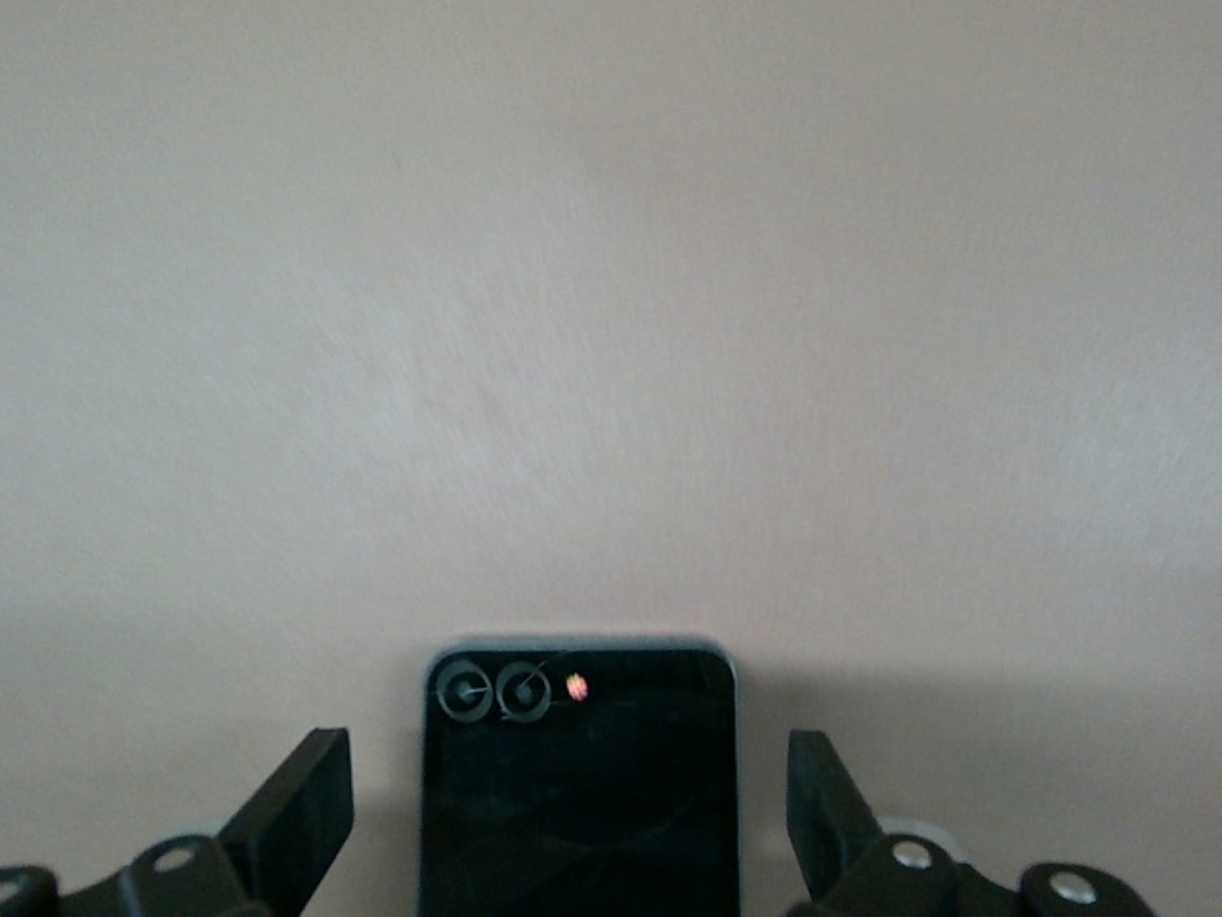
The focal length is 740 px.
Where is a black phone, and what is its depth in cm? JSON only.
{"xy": [579, 797], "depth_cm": 16.7}
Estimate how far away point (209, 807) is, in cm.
17.5
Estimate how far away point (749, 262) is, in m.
0.189
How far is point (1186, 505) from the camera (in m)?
0.181
